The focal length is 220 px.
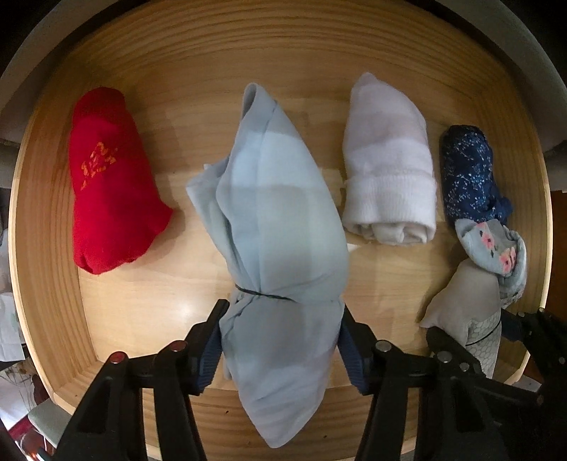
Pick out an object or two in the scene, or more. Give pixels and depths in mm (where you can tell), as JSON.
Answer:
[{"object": "wooden drawer", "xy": [49, 255]}, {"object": "light blue roll", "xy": [276, 213], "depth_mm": 87}, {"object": "white ribbed roll", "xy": [389, 170], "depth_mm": 85}, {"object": "red roll", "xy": [109, 184]}]

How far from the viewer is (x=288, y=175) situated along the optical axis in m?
0.087

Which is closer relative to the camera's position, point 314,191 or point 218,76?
point 314,191

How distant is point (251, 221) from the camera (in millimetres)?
87

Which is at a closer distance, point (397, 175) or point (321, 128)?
point (397, 175)

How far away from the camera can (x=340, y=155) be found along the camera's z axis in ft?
0.429

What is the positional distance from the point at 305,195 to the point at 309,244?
0.067 ft

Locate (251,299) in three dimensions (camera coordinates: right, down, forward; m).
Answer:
(-0.013, 0.024, 0.092)

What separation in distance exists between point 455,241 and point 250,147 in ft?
0.546

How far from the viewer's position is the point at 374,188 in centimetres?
9.0

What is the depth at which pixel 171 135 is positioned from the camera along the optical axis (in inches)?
4.95

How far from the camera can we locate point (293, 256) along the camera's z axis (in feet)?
0.289

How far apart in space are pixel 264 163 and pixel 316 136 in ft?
0.215

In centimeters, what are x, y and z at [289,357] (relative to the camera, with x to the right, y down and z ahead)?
(0.4, 5.0, 8.7)

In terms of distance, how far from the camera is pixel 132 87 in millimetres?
120

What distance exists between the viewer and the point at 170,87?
12.3cm

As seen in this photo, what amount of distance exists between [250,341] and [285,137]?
9.1 centimetres
